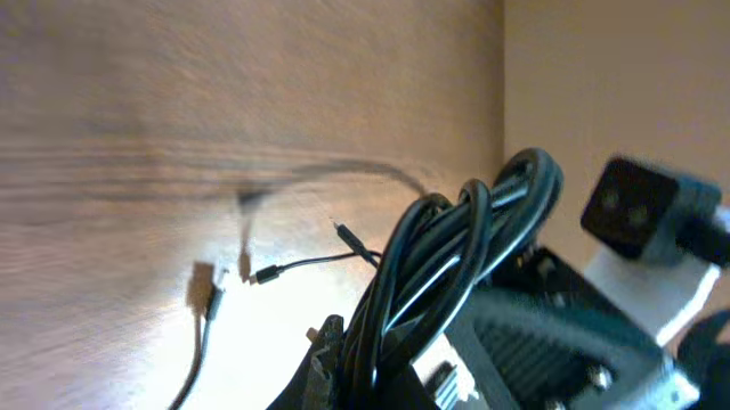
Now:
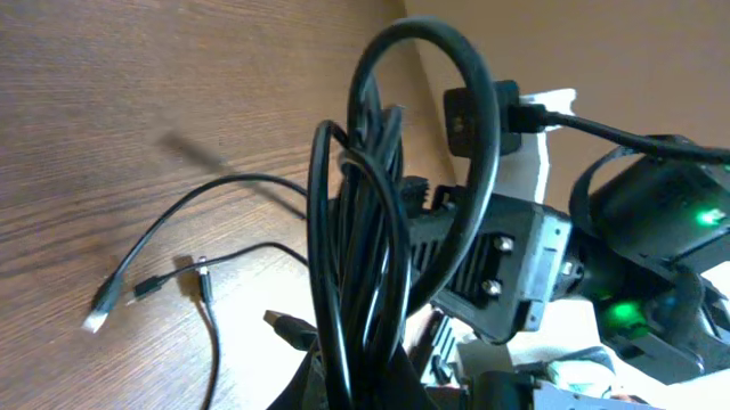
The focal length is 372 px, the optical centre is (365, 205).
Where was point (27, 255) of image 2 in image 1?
[114, 183]
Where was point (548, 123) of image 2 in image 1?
moved
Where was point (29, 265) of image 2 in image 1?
[112, 193]
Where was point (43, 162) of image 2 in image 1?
[155, 101]
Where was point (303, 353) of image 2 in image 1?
hidden
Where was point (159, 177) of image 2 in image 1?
[246, 146]
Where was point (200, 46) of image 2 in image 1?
[319, 35]
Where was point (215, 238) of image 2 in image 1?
[274, 221]
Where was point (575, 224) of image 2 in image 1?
moved
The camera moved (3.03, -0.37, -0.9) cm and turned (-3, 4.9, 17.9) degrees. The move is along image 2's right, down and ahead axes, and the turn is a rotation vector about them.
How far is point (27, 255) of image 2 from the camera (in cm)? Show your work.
In image 1: (114, 183)
Lens distortion: small
Corrected for the turn = (114, 183) rotated by (3, -4.9, -17.9) degrees = (68, 250)
Disparity in x = 68 - 27 = 41 px
Pixels from centre = 68 - 365 = -297 px
Depth = (focal length * move right - pixels from centre * move ahead) / disparity = (372 * 3.03 - (-297) * (-0.9)) / 41 = (1127.16 - 267.3) / 41 = 859.86 / 41 = 21.0 cm
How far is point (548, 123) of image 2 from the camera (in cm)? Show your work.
In image 1: it moved, so can't triangulate
Depth ≈ 20.1 cm
